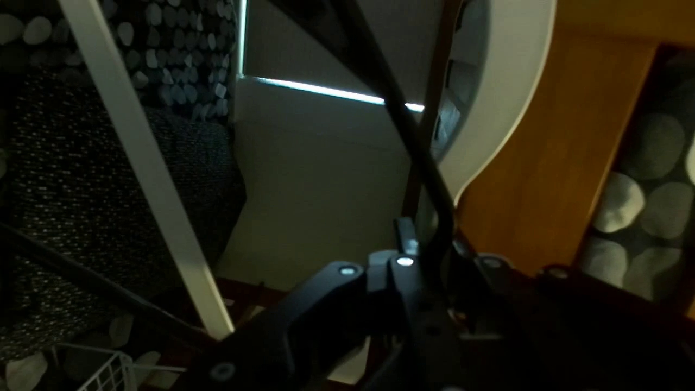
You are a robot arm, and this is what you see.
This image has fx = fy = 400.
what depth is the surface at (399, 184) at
54.4 inches or so.

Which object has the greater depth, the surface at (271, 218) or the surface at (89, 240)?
The surface at (271, 218) is deeper.

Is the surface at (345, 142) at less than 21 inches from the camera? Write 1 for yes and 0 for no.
0

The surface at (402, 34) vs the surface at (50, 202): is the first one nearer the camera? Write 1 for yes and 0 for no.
0

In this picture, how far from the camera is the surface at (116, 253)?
Maybe 28.1 inches.

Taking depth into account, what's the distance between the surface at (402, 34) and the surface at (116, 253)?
Around 36.7 inches.

